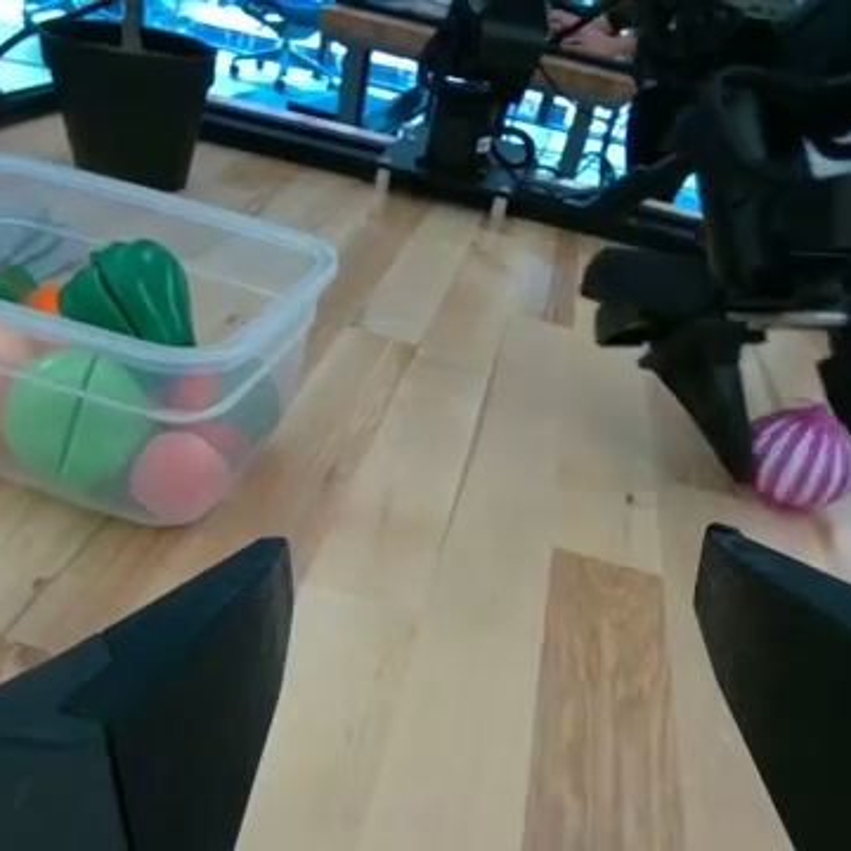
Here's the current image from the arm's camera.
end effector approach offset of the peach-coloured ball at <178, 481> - 144 millimeters
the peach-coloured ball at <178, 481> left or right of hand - left
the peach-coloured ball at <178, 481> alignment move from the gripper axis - 93 millimeters to the left, then 49 millimeters down
